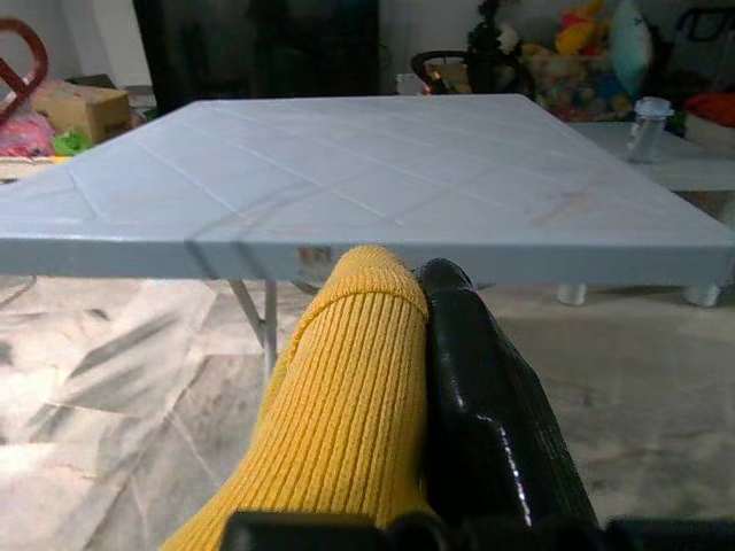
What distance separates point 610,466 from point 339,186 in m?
0.894

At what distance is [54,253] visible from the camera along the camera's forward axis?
39.4 cm

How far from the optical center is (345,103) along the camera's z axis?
90.3 cm

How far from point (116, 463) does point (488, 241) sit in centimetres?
104.6

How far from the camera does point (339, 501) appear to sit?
0.201 ft

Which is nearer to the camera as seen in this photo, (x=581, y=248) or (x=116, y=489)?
(x=581, y=248)

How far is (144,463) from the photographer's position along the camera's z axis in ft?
3.429

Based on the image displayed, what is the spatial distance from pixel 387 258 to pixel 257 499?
0.147 feet

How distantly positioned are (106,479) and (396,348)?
46.98 inches

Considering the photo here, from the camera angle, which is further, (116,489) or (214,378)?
(214,378)

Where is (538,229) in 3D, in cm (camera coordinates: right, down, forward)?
(14.1, -3.4, 38.5)

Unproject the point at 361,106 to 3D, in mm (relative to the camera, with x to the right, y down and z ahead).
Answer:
(-11, -308, 879)

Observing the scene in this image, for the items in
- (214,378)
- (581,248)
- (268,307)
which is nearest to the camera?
(581,248)

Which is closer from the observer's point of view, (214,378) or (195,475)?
(195,475)

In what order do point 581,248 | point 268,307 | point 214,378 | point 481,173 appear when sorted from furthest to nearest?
1. point 214,378
2. point 268,307
3. point 481,173
4. point 581,248

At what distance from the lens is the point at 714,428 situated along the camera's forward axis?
3.537 feet

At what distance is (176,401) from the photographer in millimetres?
1206

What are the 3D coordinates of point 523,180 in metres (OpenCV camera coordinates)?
(0.165, -0.094, 0.494)

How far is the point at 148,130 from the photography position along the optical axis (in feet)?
2.442

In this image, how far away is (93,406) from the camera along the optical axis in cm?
120.0

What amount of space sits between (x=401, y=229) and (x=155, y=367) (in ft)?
3.805

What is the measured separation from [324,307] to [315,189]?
419 mm

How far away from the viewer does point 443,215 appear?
41.7cm
